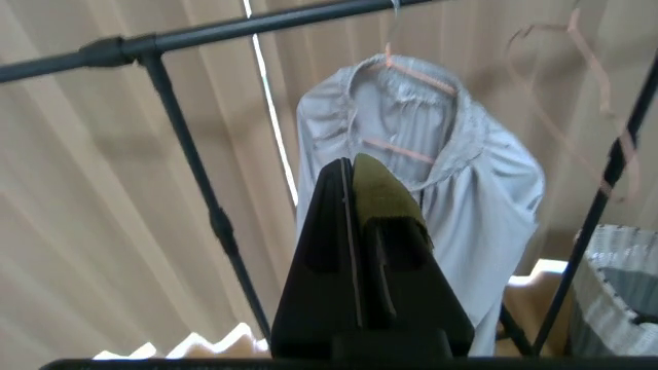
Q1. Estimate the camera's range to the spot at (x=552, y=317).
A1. Around 35.1 inches

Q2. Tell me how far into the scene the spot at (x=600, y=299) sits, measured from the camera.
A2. Around 32.3 inches

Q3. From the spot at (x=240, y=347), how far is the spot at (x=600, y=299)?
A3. Around 44.6 inches

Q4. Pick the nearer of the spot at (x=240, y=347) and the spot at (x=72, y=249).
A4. The spot at (x=72, y=249)

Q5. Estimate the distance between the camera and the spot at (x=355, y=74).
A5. Around 19.0 inches

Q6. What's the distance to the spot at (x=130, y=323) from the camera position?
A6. Around 42.7 inches

